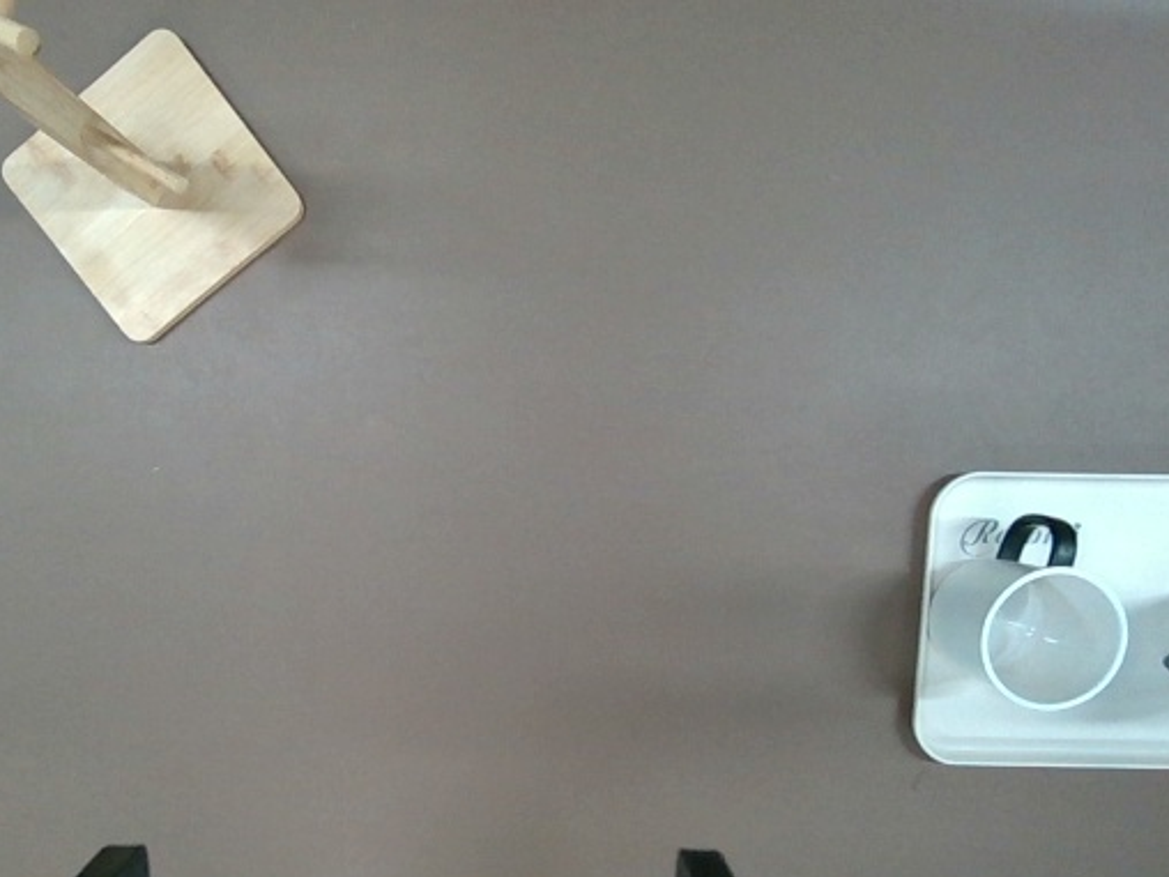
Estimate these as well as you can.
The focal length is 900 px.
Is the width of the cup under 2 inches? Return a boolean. False
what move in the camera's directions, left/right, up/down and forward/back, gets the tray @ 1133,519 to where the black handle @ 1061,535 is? Left 2.4 inches; down 0.5 inches; back 0.4 inches
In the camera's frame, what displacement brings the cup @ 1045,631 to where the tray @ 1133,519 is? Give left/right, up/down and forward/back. Right 2.4 inches; up 3.3 inches; back 0.3 inches
